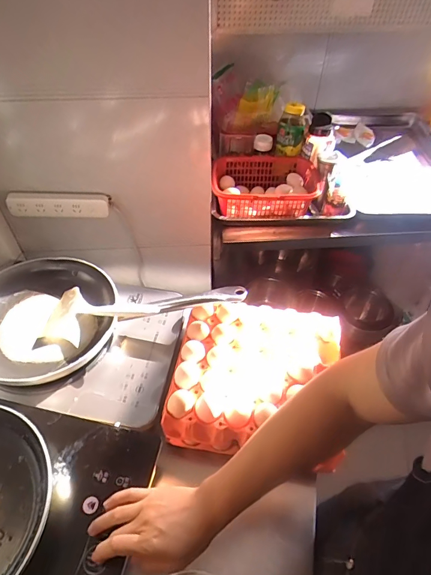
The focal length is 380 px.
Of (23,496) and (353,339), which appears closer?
(23,496)

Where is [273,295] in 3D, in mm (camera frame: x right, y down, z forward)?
(239, 31, 1561)

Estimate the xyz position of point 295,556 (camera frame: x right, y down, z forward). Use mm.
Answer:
(150, 506, 711)

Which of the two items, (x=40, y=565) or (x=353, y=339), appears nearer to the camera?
(x=40, y=565)

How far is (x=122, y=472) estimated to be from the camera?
1.837ft

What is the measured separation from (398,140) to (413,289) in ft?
1.819

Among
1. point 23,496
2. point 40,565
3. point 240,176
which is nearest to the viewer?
point 23,496

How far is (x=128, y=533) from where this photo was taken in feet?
1.466

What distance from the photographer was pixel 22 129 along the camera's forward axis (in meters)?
1.180

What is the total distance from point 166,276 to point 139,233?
187mm

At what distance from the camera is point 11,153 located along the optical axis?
1.266m

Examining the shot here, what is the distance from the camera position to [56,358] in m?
0.691

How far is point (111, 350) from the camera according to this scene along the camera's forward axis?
0.727m

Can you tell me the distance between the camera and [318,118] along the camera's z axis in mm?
1005

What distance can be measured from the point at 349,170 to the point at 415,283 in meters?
0.506

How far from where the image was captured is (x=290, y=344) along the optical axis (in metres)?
0.714

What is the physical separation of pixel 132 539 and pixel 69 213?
71.6 cm

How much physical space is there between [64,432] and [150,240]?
22.40 inches

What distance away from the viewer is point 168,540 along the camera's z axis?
443 millimetres

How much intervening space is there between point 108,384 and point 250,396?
25.1 cm

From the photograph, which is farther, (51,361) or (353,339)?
(353,339)

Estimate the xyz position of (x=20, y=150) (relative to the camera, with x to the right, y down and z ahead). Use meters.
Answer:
(-0.648, -0.453, 1.254)

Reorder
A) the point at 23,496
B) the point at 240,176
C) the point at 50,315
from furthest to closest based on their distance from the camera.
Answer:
the point at 240,176 → the point at 50,315 → the point at 23,496
